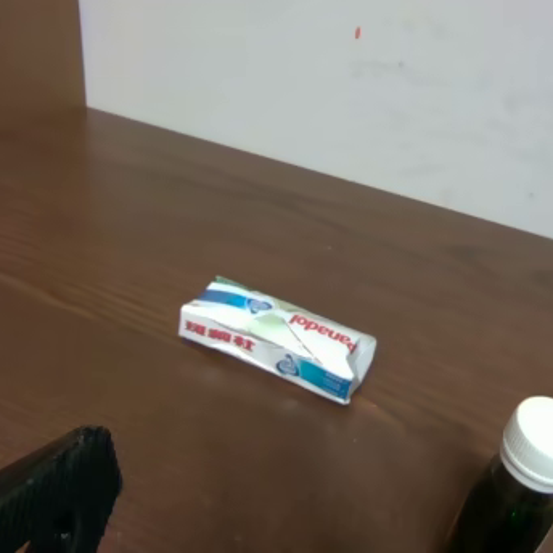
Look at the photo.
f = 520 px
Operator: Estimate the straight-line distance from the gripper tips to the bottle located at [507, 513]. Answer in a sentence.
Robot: From the end effector fingertips to the bottle located at [507, 513] it is 12.8 centimeters.
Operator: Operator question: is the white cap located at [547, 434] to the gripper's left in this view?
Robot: no
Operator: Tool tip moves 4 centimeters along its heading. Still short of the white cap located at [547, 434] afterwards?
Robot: yes
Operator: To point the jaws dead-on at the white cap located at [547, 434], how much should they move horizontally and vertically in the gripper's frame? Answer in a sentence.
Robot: Move the gripper 7.0 centimeters to the right and 6.3 centimeters down.
